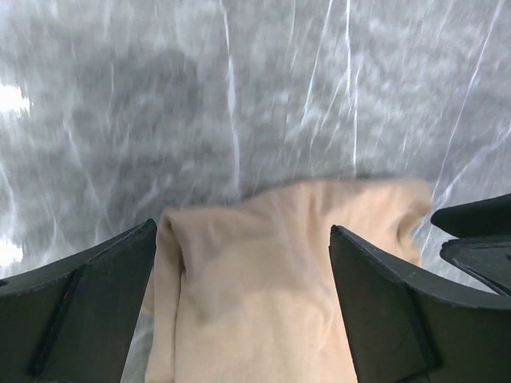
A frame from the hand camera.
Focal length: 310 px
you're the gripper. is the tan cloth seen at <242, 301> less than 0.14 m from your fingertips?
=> Yes.
